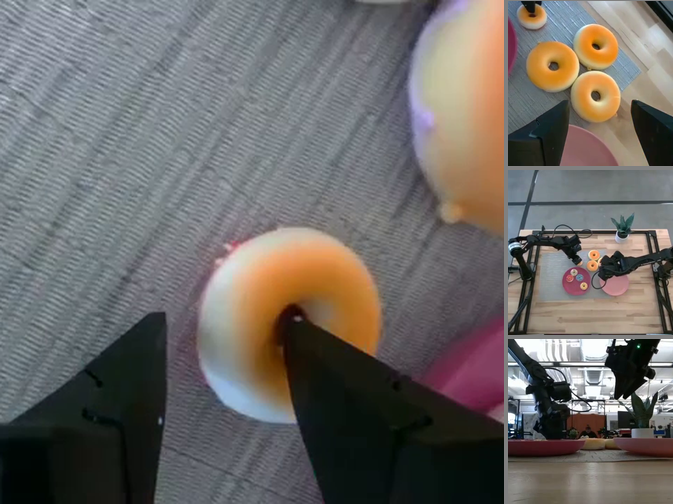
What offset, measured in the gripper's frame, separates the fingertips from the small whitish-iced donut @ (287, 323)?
1.2 cm right; 0.4 cm up; 0.2 cm back.
